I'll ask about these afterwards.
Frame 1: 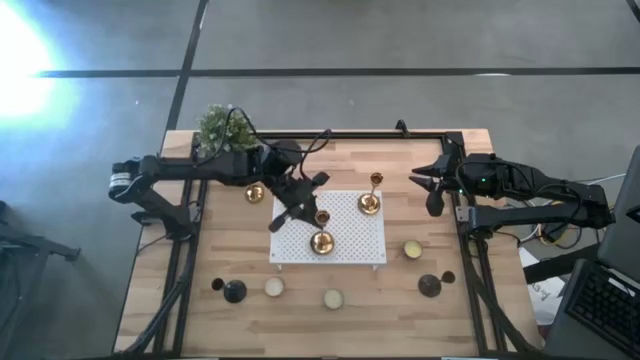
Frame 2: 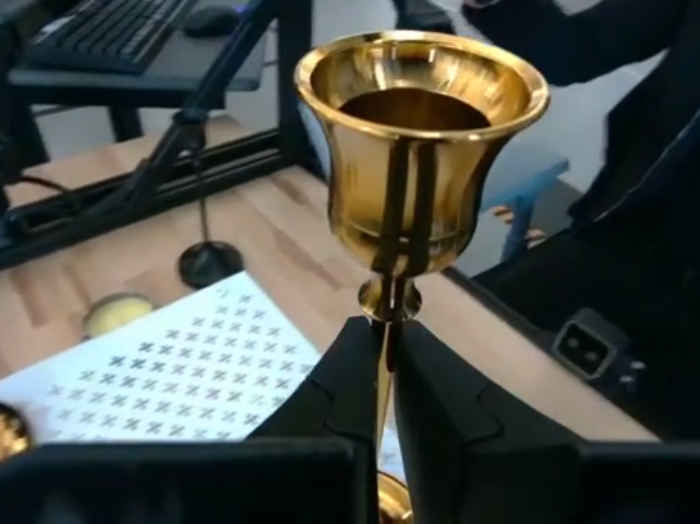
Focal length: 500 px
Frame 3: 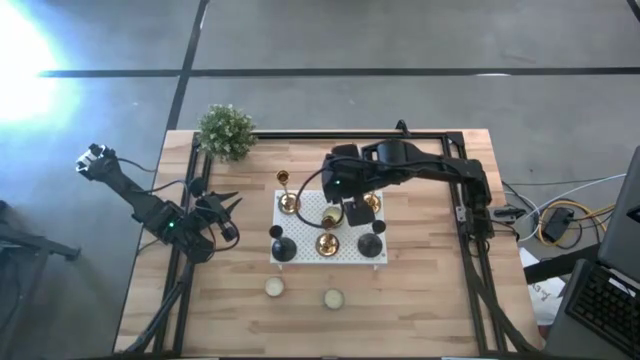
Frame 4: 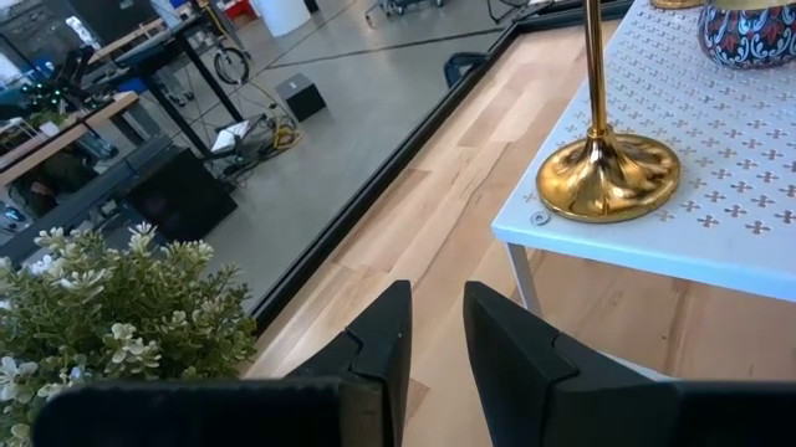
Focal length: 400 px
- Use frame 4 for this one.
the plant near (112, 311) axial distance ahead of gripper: 124 mm
